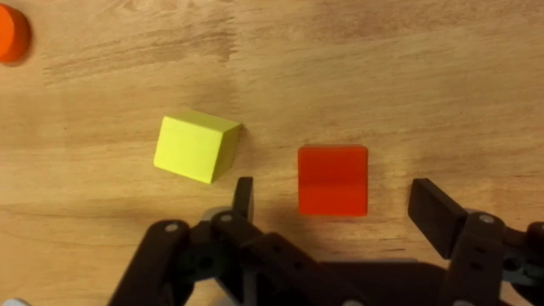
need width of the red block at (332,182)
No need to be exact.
32 mm
